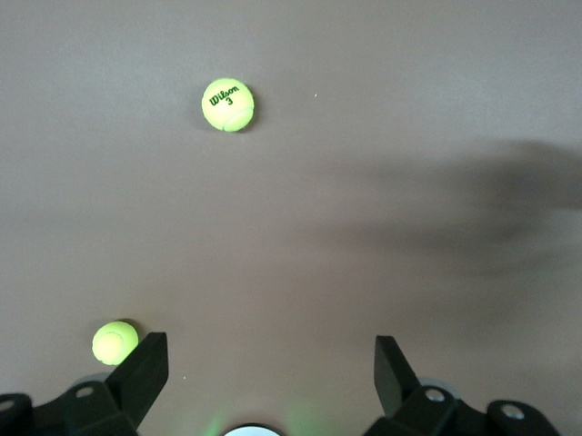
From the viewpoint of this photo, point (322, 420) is 66.6 cm away.
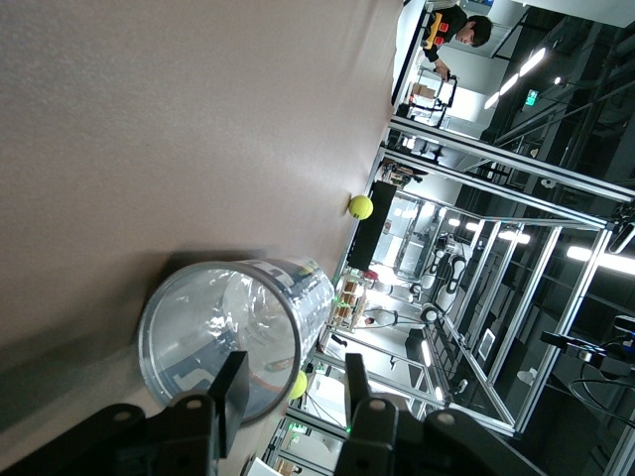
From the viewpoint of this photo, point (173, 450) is 9.0 cm away.
